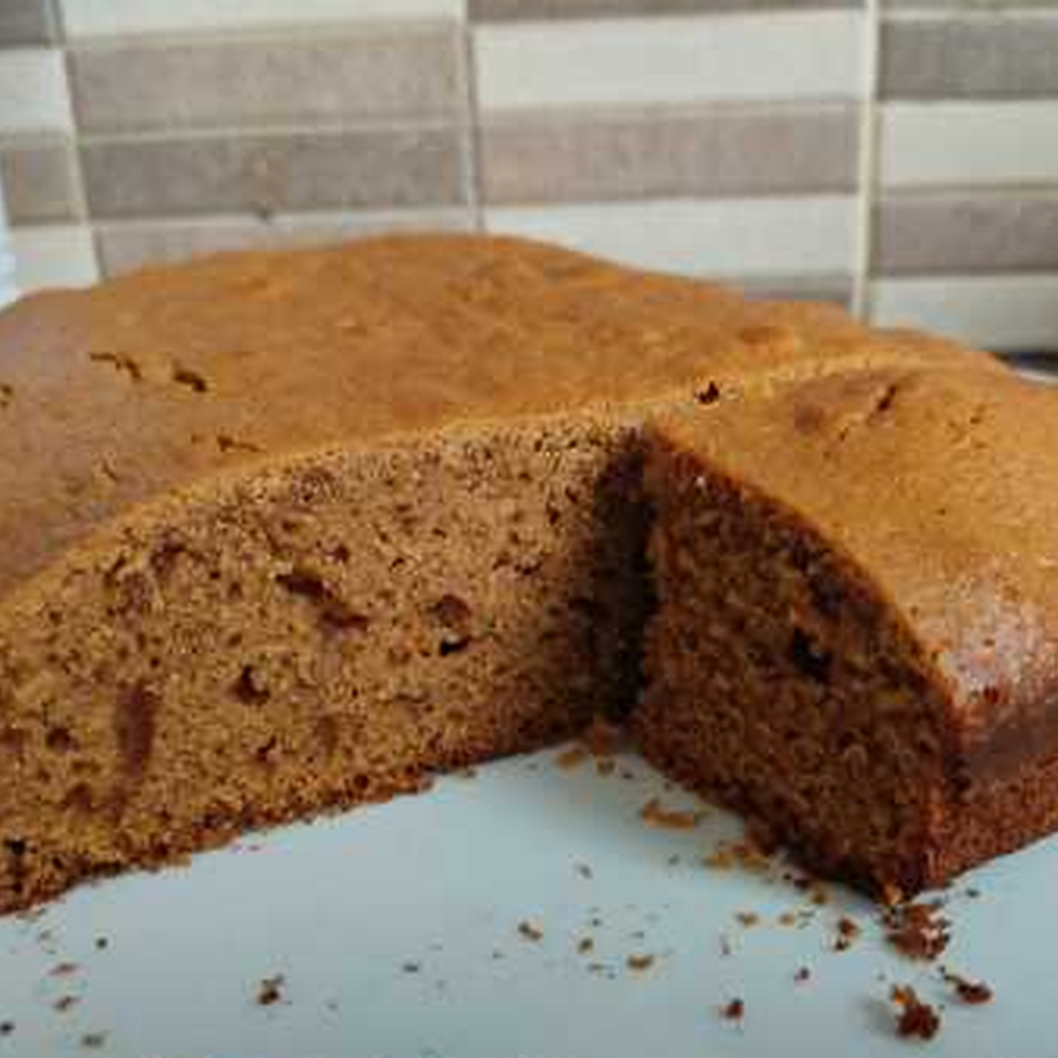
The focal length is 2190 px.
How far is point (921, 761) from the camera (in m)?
0.370
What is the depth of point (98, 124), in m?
0.532
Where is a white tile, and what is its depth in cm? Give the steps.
Position in the image: (670, 61)
Endpoints: (478, 67), (864, 54)
Apparent span = sqrt((864 - 478)^2 + (67 - 54)^2) = 386 px
Real span: about 9.4 cm
Distance = focal length * real span / apparent span = 2190 * 9.4 / 386 = 53.3 cm
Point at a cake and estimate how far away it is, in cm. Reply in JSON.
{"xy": [262, 538], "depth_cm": 39.0}
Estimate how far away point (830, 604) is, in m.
0.376
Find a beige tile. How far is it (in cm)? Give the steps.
Position in the image: (268, 80)
Endpoints: (73, 89), (463, 70)
Apparent span = sqrt((463 - 73)^2 + (89 - 70)^2) = 390 px
Real span: about 9.4 cm
Distance = focal length * real span / apparent span = 2190 * 9.4 / 390 = 52.8 cm
